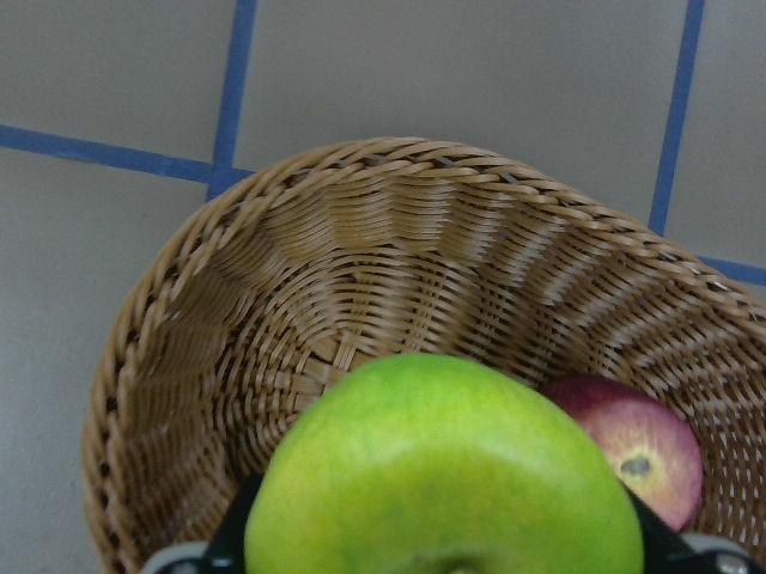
[INFO] EE vertical move in image to aim at the apple at (429, 465): Up.
